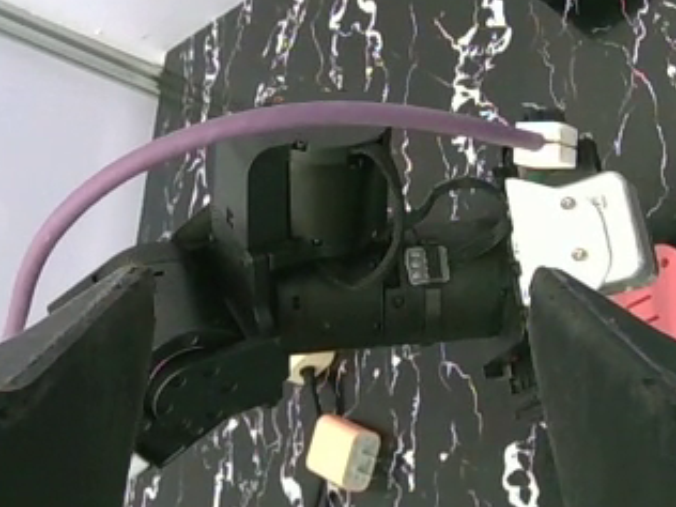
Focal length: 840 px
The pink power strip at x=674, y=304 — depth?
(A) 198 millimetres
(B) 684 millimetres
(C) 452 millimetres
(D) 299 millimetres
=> C
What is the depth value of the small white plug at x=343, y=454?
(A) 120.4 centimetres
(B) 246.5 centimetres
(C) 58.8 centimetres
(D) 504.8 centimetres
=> C
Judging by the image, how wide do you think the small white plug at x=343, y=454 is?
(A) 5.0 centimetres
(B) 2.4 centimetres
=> A
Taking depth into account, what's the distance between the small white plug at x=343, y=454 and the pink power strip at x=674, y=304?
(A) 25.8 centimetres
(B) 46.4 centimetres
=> A
